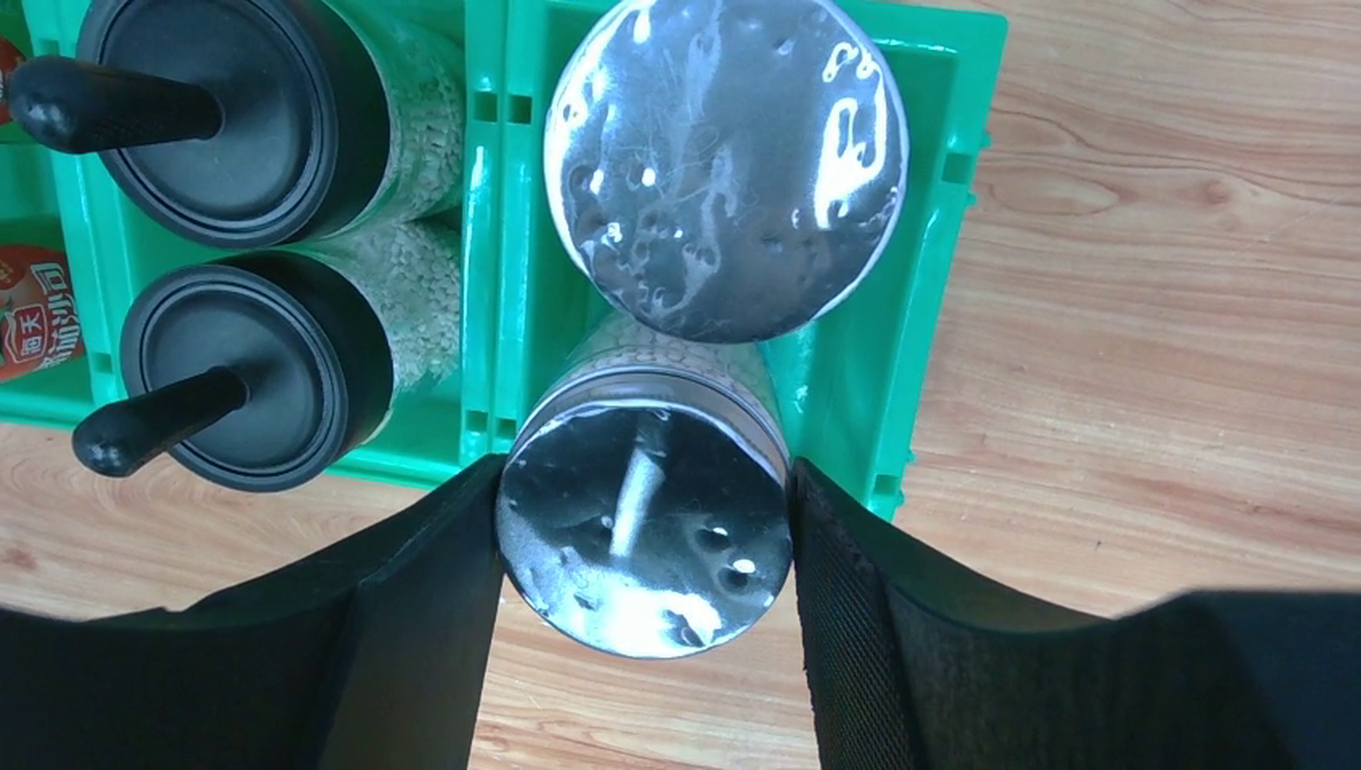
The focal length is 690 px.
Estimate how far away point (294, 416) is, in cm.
17.3
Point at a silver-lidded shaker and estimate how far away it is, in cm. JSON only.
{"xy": [639, 501], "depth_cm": 12.3}
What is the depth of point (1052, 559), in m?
0.288
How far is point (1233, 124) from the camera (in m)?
0.230
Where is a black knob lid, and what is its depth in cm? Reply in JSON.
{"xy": [138, 425], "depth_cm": 14.0}
